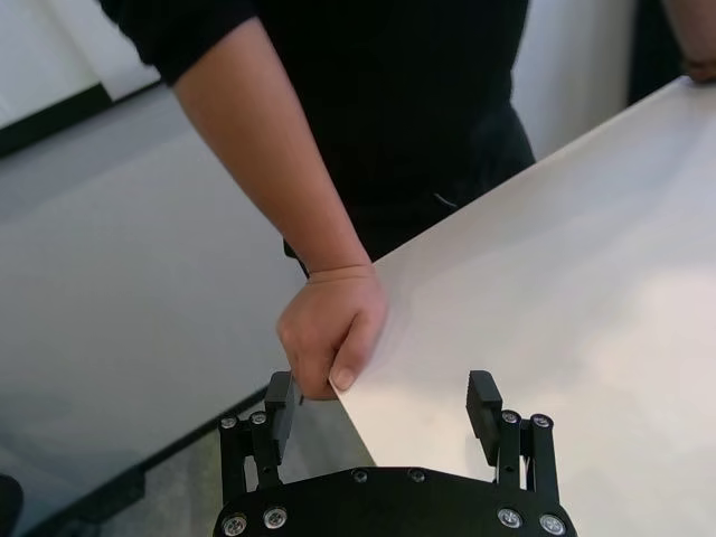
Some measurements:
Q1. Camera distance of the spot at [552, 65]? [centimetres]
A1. 143.1 centimetres.

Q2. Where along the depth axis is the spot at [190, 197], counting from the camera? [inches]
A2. 46.1 inches.

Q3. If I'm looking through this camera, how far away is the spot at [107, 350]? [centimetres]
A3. 125.3 centimetres.

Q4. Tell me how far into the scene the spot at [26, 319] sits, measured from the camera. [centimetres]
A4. 113.5 centimetres.

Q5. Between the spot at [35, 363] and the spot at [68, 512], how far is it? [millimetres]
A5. 546 millimetres.

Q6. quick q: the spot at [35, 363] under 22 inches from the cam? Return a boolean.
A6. False

